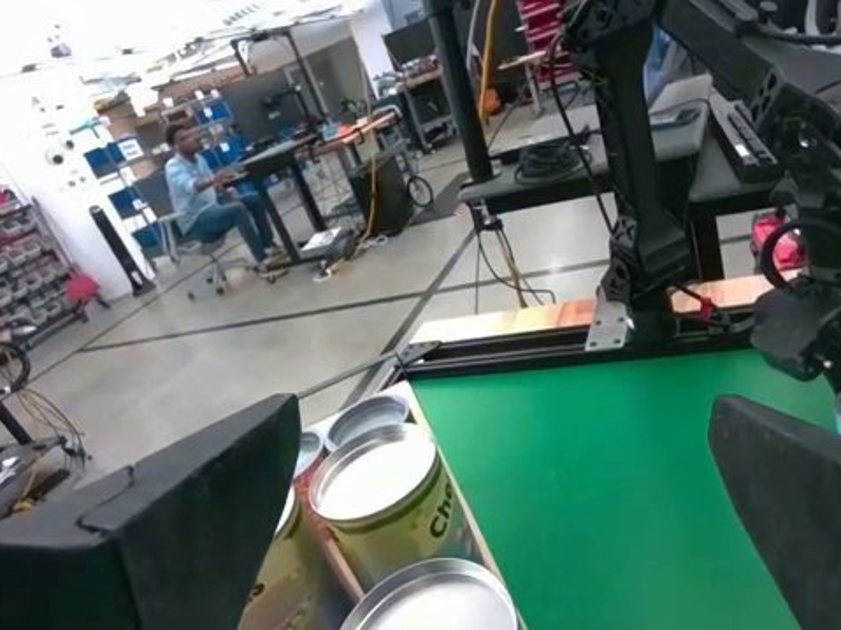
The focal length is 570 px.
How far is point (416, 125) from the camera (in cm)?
528.5
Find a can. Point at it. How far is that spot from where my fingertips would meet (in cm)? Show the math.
Where the fingertips would meet: pixel (509, 419), depth ≈ 11.0 cm
Can: pixel (383, 490), depth ≈ 26.7 cm
Ahead = object depth - fingertip depth = 26.7 - 11.0 = 15.7 cm
Right of the fingertips ≈ -4.4 cm
Down from the fingertips ≈ 6.1 cm
Distance = √(ahead² + right² + down²) = √(15.7² + (-4.4)² + 6.1²) = 17.4 cm
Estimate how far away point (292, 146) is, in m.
4.333
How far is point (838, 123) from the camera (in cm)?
36.7
